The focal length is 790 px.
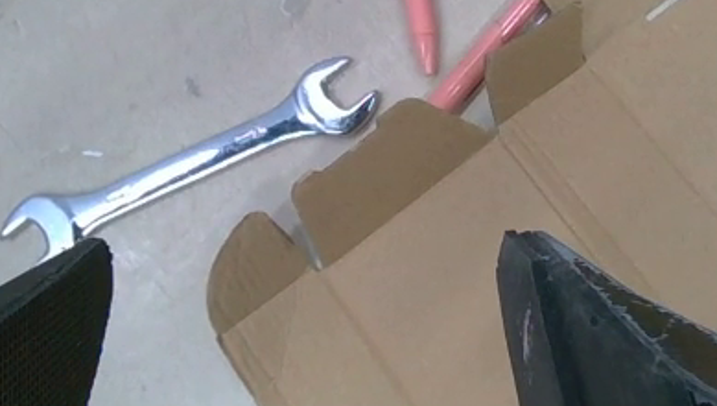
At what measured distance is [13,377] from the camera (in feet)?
0.359

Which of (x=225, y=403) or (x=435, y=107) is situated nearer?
(x=435, y=107)

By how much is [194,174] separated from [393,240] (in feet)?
0.293

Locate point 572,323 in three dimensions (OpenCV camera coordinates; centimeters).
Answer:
(3.2, 1.8, 12.2)

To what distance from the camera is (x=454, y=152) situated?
31.7 cm

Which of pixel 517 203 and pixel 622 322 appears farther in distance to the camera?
pixel 517 203

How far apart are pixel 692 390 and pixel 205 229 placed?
275mm

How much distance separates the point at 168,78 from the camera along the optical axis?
348 millimetres

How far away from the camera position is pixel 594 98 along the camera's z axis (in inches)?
12.54

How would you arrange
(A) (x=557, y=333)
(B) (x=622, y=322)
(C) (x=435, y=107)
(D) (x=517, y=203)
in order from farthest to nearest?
(D) (x=517, y=203), (C) (x=435, y=107), (A) (x=557, y=333), (B) (x=622, y=322)

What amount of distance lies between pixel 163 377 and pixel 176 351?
0.011m

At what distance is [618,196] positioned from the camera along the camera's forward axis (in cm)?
31.4

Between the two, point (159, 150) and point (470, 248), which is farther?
point (159, 150)

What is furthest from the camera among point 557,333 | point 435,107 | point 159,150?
point 159,150

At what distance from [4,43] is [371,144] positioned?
188mm

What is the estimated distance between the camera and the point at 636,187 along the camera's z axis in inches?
12.33

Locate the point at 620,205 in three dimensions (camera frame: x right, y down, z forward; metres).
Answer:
(0.103, 0.001, 0.313)

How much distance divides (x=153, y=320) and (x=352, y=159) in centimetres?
10.9

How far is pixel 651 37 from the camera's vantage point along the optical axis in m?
0.318

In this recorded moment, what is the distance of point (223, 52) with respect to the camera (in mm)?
345

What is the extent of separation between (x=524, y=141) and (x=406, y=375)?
0.342ft

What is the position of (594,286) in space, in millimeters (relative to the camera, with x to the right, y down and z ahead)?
(34, 12, 117)

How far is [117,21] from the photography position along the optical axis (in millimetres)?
354
